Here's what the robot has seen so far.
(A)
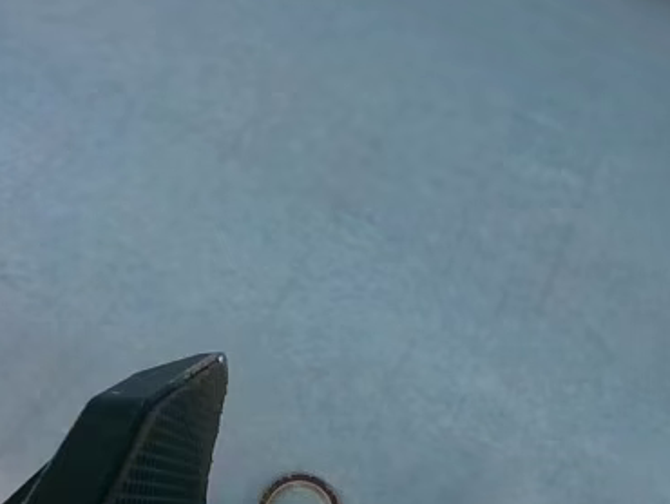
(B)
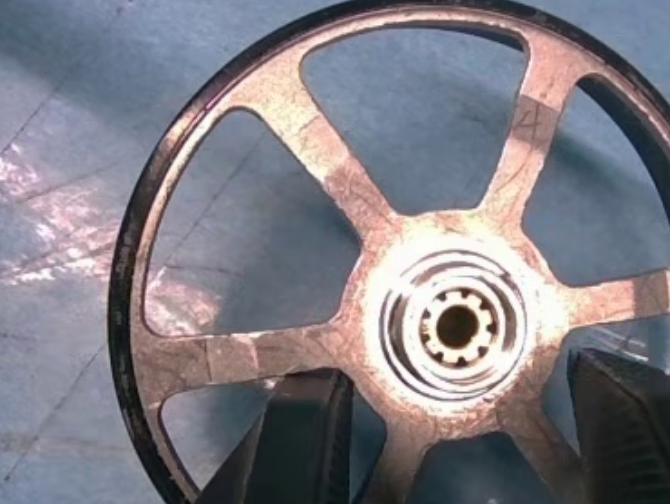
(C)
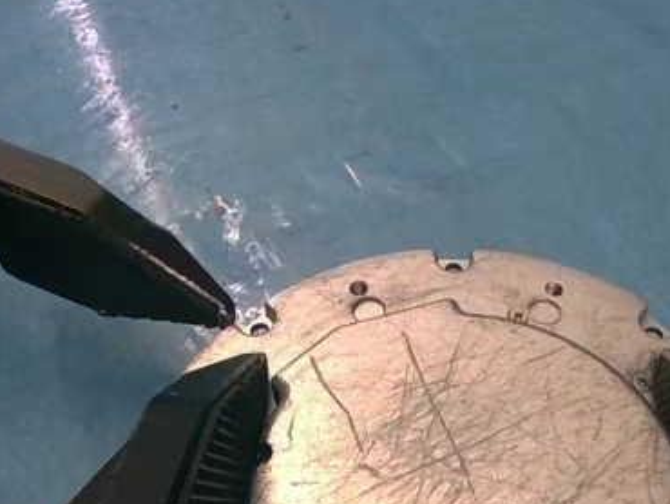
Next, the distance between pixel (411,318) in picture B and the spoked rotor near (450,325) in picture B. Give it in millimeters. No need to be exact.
5
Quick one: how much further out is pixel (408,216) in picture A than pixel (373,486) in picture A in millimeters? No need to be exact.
45
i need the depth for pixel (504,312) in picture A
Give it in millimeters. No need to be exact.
217
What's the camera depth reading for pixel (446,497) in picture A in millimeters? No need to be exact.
185
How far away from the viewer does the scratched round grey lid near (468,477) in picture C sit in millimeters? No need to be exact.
86
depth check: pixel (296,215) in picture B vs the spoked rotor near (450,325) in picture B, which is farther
pixel (296,215) in picture B
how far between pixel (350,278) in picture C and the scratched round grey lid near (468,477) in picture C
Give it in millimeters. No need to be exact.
42
